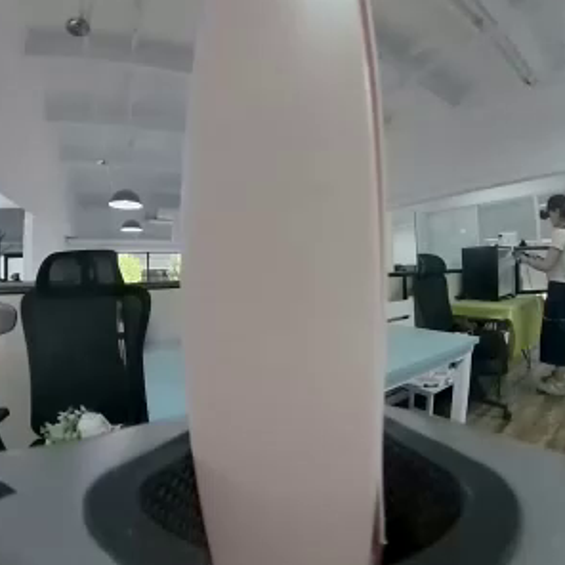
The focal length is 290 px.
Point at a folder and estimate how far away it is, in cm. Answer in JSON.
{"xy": [279, 283], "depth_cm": 6.8}
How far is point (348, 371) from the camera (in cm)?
6.9
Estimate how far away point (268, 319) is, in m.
0.07
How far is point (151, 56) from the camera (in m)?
2.67
